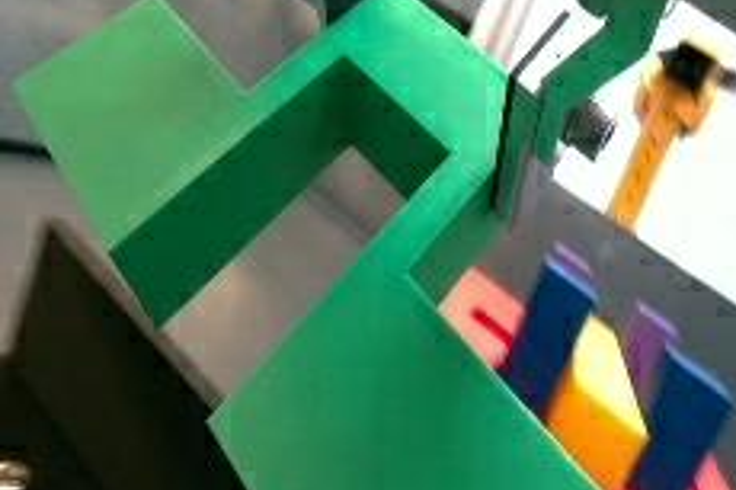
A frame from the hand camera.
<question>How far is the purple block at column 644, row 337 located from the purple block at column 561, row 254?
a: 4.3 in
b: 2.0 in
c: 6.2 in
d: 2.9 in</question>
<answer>d</answer>
